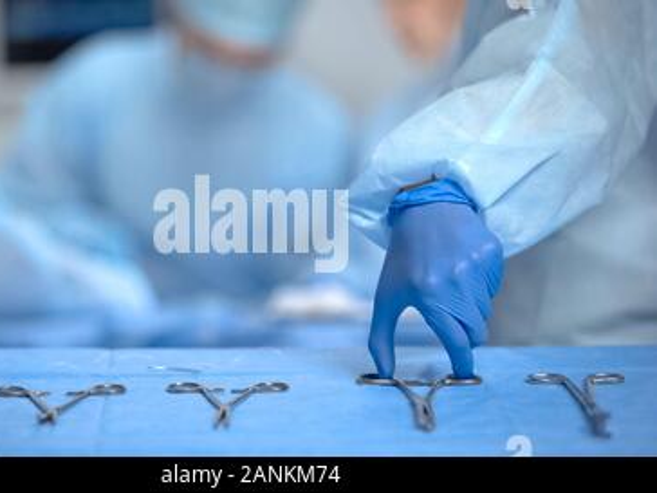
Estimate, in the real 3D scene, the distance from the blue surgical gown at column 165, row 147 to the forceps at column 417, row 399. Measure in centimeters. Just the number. 194.6
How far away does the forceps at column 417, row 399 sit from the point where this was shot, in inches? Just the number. 58.4
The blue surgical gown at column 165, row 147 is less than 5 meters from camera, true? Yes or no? Yes.
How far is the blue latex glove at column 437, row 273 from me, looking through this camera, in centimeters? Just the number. 149.2
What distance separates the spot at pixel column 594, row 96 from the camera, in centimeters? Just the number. 160.4
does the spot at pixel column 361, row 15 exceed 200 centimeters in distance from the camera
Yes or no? Yes.
